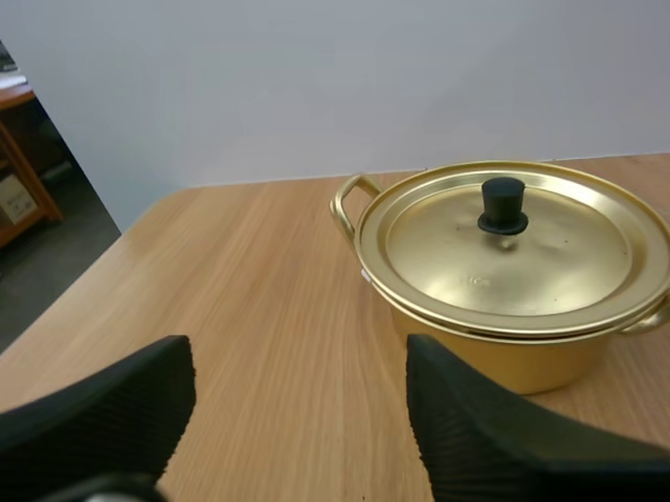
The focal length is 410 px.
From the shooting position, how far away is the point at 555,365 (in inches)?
8.04

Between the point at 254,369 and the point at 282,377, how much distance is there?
0.021 m

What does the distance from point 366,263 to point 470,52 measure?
11.06 inches

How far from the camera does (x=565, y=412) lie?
0.709ft

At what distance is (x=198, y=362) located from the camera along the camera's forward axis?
28.2cm

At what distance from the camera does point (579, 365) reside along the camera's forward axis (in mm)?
215

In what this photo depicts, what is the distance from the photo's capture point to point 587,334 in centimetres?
17.5

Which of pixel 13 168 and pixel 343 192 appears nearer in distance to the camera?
pixel 343 192

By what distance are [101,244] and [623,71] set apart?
8.645 ft

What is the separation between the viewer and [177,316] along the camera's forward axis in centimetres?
32.4

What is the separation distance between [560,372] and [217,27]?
43.0cm

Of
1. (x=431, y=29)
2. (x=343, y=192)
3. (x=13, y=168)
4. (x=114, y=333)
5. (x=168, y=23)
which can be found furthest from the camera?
(x=13, y=168)

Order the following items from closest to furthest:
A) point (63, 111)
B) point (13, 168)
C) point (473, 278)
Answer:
point (473, 278) < point (63, 111) < point (13, 168)

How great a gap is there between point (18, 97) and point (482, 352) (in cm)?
244.4

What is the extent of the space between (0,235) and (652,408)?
3.072 metres

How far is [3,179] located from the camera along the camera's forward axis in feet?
7.994

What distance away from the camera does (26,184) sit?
2.587 meters

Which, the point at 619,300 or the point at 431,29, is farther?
the point at 431,29

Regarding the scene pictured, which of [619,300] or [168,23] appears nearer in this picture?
[619,300]

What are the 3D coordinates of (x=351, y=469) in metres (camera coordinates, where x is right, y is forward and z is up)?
(0.005, 0.209, -0.113)

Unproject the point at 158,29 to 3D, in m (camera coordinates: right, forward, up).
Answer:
(-0.193, 0.422, 0.231)

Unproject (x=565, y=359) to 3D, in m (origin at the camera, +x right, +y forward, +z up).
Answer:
(0.112, 0.203, -0.055)

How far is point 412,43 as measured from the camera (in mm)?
398
